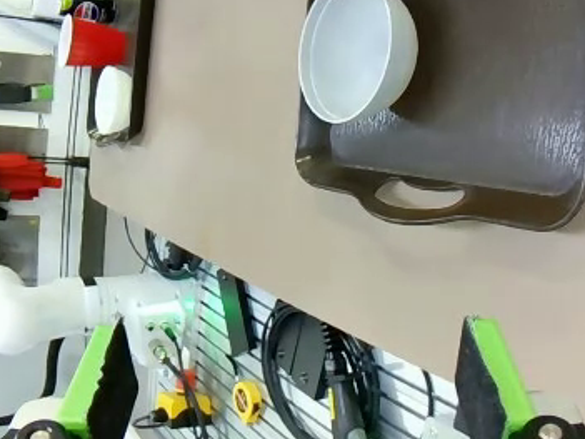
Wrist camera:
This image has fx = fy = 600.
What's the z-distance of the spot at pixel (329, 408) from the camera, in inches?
Approx. 30 inches

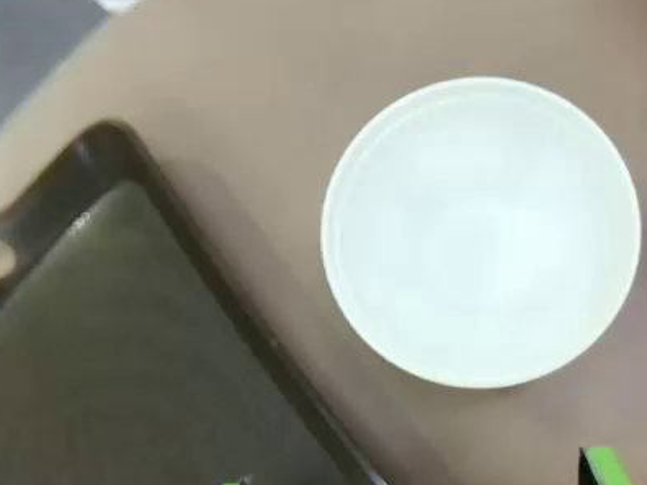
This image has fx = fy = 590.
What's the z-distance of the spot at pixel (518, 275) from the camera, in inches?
Approx. 8 inches

